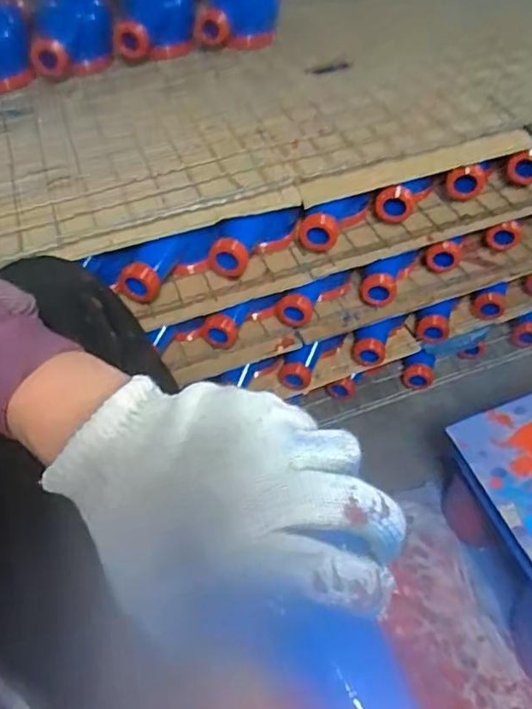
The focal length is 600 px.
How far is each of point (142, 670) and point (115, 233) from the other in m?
0.53

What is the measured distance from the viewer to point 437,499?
806mm

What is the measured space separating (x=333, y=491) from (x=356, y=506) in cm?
1.1

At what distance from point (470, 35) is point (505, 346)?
46.8cm

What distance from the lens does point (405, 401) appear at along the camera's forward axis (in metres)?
0.93

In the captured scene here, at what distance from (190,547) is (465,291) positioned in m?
0.64

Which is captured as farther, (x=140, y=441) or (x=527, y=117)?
(x=527, y=117)

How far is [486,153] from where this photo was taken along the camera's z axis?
635 mm

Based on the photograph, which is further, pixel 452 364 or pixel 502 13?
pixel 452 364

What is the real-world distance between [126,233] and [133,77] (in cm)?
33.6

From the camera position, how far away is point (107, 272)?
595 millimetres

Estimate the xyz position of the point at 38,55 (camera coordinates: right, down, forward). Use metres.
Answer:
(-0.290, -0.382, 0.733)

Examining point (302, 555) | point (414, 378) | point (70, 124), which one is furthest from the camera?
point (414, 378)

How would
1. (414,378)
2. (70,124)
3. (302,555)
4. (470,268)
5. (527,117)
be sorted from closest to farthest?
(302,555), (527,117), (70,124), (470,268), (414,378)

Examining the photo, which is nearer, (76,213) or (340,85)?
(76,213)

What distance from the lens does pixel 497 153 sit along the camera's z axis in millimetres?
639

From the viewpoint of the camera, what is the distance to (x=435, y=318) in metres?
0.80

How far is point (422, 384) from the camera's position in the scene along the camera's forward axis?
878 mm

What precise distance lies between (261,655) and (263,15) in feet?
2.68

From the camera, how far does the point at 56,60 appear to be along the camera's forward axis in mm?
745

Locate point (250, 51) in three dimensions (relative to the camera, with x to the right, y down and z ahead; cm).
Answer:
(-2.1, -40.1, 77.7)

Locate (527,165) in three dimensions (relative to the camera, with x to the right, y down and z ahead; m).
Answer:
(0.288, -0.210, 0.674)

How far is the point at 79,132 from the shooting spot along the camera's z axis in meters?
0.70
